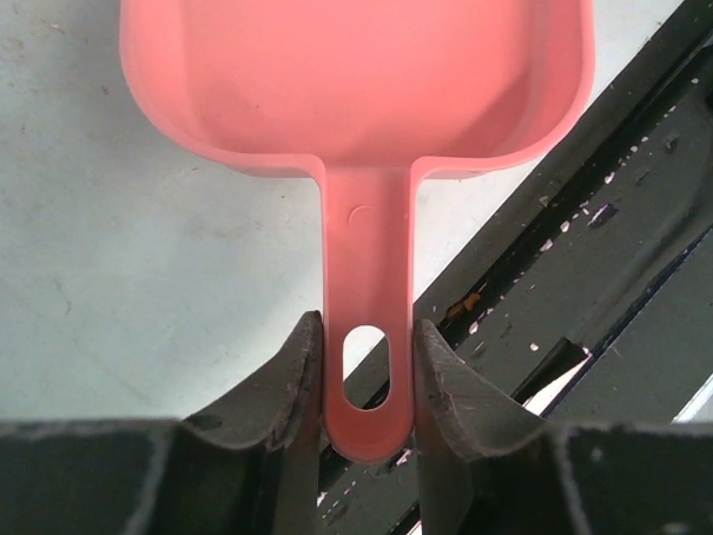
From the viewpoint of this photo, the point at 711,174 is 25.0 cm away.
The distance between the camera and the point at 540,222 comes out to 24.7 cm.
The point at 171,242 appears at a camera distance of 22.1 cm.
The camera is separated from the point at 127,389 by 22.5 cm.
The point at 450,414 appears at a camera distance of 8.0 cm.
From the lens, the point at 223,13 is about 16.6 cm away.
